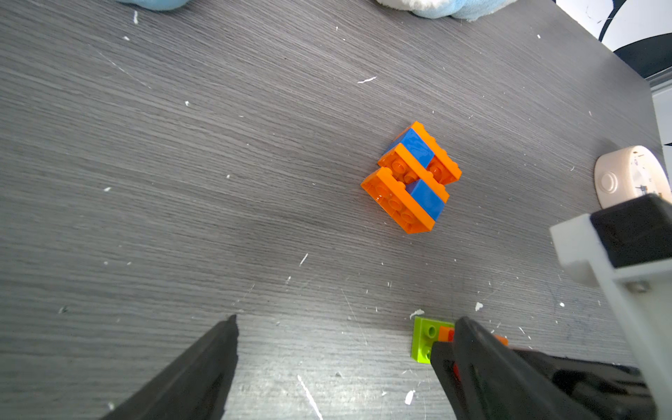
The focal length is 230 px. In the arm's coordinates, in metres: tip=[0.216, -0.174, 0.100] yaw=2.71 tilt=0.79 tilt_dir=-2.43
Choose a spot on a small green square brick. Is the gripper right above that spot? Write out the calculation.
Small green square brick: pixel (425, 327)
Spot straight below the gripper: (294, 304)
Offset right in the picture ≈ 0.109 m
Offset up in the picture ≈ -0.022 m
Picture right, in the arm's axes = (cos(yaw), sin(yaw)) = (cos(2.71), sin(2.71)) = (-0.908, 0.418)
Picture up, in the arm's axes = (-sin(yaw), cos(yaw)) = (-0.418, -0.908)
Move = offset right × picture right + offset up × picture up = 0.109 × (-0.908, 0.418) + (-0.022) × (-0.418, -0.908) = (-0.090, 0.066) m
Target = tip + move = (0.216, -0.174) + (-0.090, 0.066) = (0.126, -0.108) m
Length of the move = √((-0.090)² + 0.066²) = 0.112 m
Lined up (within 0.02 m)? 0.112 ≥ 0.02, so no
